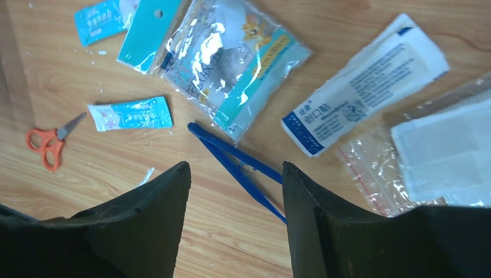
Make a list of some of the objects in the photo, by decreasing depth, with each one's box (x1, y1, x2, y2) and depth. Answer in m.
- orange scissors: [25, 112, 86, 171]; 0.238 m
- small blue packet: [87, 97, 173, 132]; 0.185 m
- blue plastic tweezers: [188, 123, 287, 224]; 0.178 m
- small blue packet: [74, 0, 140, 47]; 0.169 m
- clear plastic packet: [336, 73, 491, 217]; 0.149 m
- clear ziplock bag: [336, 74, 491, 217]; 0.148 m
- clear plastic packet: [118, 0, 311, 141]; 0.143 m

